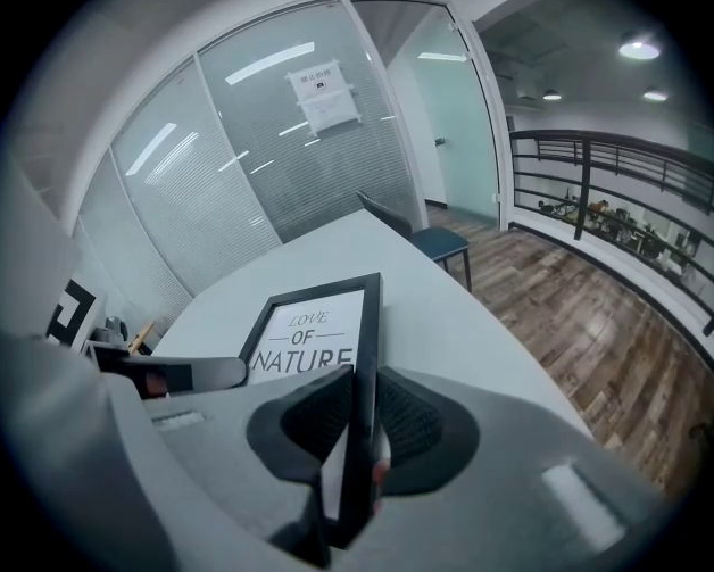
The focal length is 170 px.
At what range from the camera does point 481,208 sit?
61.90 inches

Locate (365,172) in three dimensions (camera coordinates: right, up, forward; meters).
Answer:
(0.054, 0.768, 1.032)

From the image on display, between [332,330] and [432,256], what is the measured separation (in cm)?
81.3

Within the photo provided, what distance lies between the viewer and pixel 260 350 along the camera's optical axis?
0.488ft

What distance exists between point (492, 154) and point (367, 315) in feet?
6.462

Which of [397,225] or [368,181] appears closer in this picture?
[397,225]

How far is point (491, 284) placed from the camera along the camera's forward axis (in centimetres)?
102.1

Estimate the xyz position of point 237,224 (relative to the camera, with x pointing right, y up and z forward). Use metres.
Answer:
(-0.851, 0.431, 1.042)

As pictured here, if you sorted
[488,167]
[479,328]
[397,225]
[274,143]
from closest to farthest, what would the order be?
[479,328] → [397,225] → [274,143] → [488,167]

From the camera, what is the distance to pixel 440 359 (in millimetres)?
134

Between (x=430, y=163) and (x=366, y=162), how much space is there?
1.626 metres

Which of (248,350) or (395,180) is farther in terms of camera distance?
(395,180)

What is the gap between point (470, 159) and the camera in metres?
1.349

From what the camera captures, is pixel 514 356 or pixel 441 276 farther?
pixel 441 276

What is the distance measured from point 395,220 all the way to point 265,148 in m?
0.959

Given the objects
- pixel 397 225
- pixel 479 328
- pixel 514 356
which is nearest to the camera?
pixel 514 356

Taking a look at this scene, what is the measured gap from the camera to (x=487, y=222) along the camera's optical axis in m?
1.585

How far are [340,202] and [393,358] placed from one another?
1.170 metres

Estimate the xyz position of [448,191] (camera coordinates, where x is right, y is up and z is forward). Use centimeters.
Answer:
(122.0, 126.7, 195.8)

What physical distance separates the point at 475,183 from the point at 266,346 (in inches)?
87.62

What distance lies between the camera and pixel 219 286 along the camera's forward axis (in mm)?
677

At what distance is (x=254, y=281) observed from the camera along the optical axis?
51.1cm

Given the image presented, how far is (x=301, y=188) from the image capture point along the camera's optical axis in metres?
1.019
